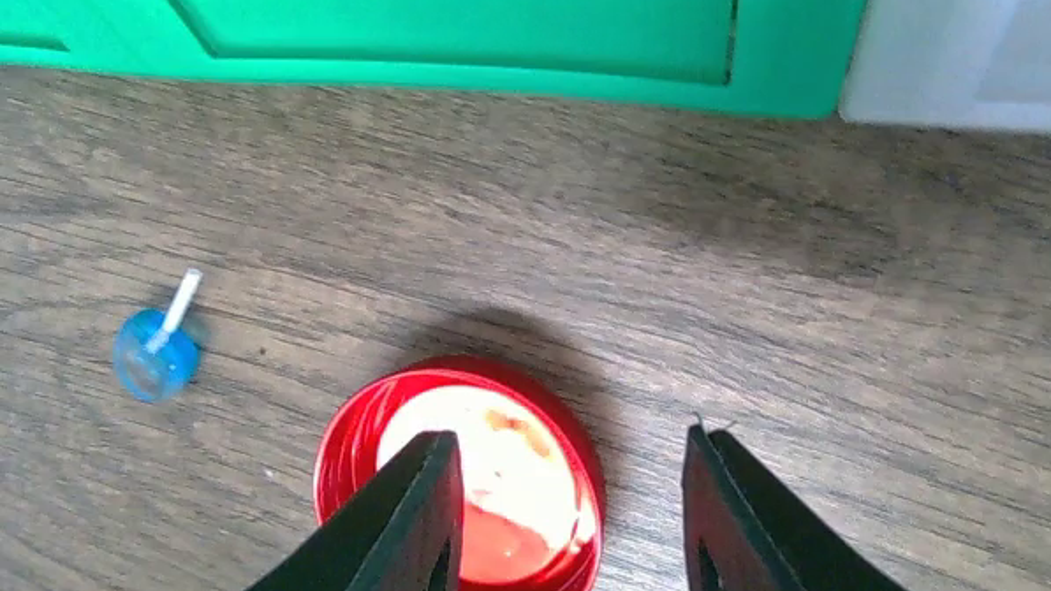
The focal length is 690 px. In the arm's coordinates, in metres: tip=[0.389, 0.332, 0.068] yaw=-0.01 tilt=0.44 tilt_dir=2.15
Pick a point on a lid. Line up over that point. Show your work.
Lid: pixel (530, 461)
Spot straight below the gripper: (633, 370)
Error right in the image ≈ -0.022 m
Error up in the image ≈ -0.021 m
Image right, in the arm's axes = (cos(yaw), sin(yaw)) = (cos(-0.01), sin(-0.01)) = (1.000, -0.010)
Image up, in the arm's axes = (-sin(yaw), cos(yaw)) = (0.010, 1.000)
Move = error right × image right + error up × image up = -0.022 × (1.000, -0.010) + (-0.021) × (0.010, 1.000) = (-0.022, -0.021) m
Target = tip + move = (0.389, 0.332) + (-0.022, -0.021) = (0.367, 0.311) m
Length of the move = √((-0.022)² + (-0.021)²) = 0.030 m
Lined up before the move (within 0.02 m)? 0.030 ≥ 0.02, so no
